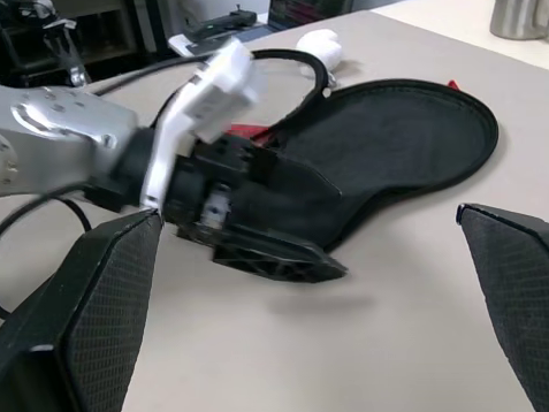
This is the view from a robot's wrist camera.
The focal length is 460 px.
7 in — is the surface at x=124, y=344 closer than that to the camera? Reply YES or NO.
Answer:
YES.
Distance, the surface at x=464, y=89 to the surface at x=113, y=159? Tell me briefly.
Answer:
That's roughly 14.7 in.
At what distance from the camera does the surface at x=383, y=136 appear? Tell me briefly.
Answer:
It's about 16.4 in away.
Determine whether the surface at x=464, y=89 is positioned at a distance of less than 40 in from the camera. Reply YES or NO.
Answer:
YES.
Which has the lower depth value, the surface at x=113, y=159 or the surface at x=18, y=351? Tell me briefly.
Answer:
That would be the surface at x=18, y=351.
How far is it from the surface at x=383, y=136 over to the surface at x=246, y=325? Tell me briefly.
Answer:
9.1 in
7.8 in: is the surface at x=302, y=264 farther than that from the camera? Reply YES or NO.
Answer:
YES.
